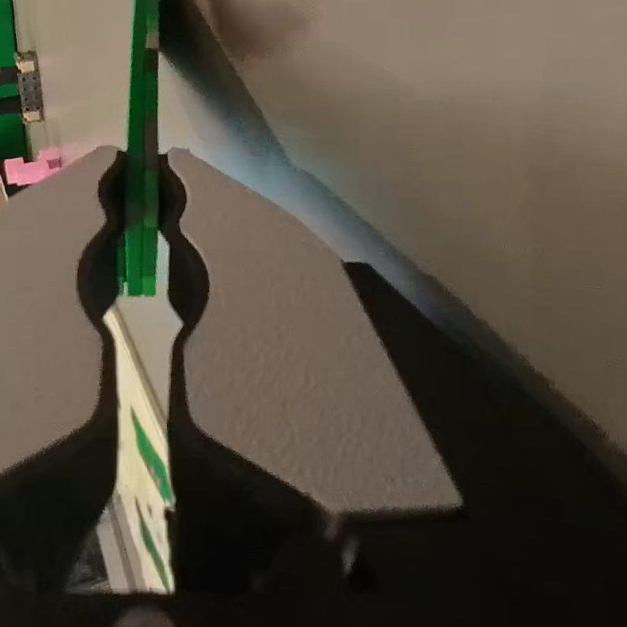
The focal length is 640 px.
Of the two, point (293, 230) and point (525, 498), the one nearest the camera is point (525, 498).
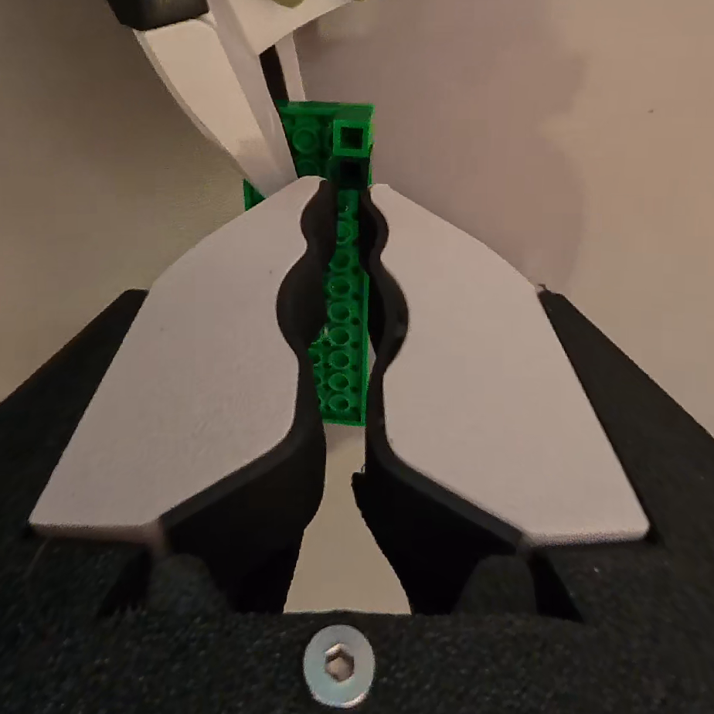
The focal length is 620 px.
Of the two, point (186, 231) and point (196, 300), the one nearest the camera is point (196, 300).
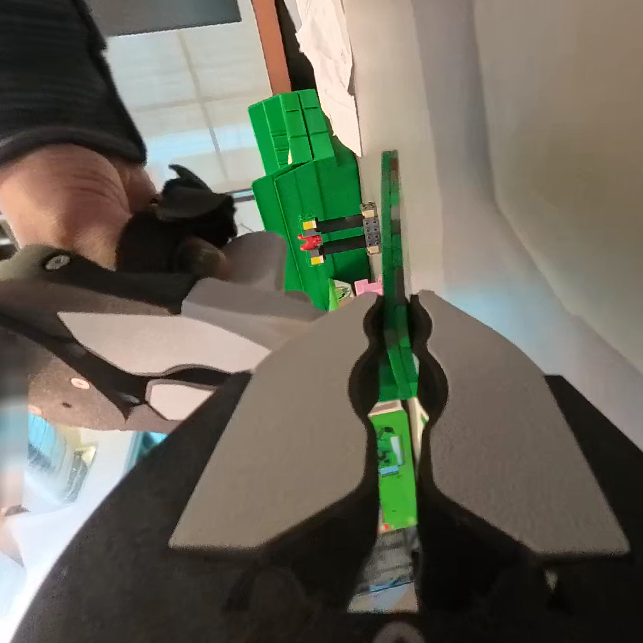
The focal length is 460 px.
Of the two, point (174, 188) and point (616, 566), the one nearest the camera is point (616, 566).
